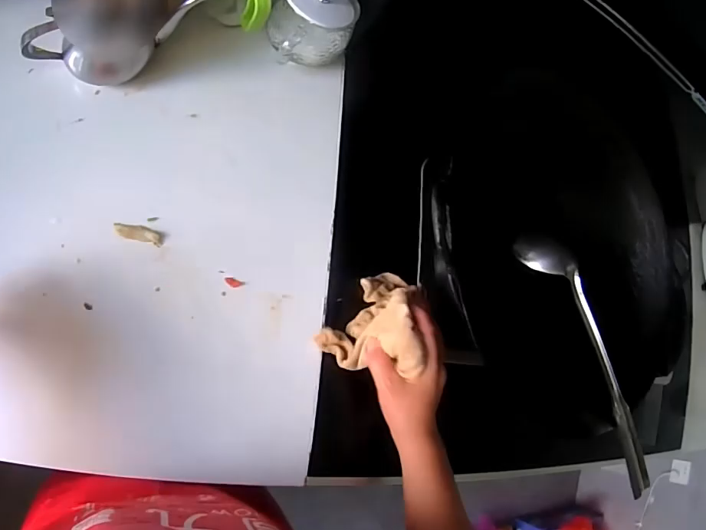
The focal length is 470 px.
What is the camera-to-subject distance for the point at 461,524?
1.300ft

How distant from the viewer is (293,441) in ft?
1.51

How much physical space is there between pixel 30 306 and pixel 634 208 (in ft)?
2.43

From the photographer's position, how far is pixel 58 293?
0.39 m

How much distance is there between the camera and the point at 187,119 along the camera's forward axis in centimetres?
46.8

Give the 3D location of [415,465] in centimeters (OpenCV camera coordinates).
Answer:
(6.6, 19.0, 42.5)

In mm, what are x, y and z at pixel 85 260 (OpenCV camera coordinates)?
(-257, -11, 405)

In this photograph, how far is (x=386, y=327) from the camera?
0.47 m

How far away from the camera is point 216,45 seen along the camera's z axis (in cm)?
49.4

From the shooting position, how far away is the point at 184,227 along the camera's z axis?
453 millimetres

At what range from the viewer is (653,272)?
57.4 centimetres

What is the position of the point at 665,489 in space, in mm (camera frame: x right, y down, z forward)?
(1274, 786, 1390)

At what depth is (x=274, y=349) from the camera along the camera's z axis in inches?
18.55
